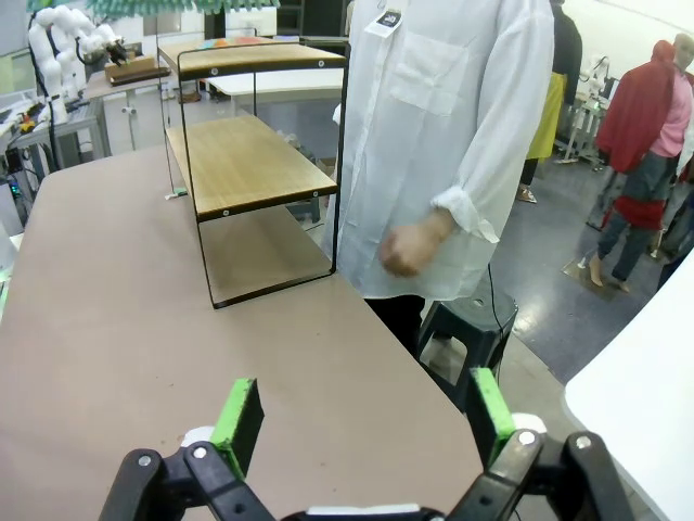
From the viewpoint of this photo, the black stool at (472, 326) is one hundred twenty-one centimetres away.
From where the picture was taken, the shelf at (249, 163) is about sixty centimetres away.
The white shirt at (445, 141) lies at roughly sixty-six centimetres from the camera.
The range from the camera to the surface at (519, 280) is two hundred seven centimetres.
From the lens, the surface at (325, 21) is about six hundred twenty-two centimetres away.
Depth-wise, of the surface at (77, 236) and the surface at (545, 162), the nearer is the surface at (77, 236).
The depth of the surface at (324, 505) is thirty-five centimetres.
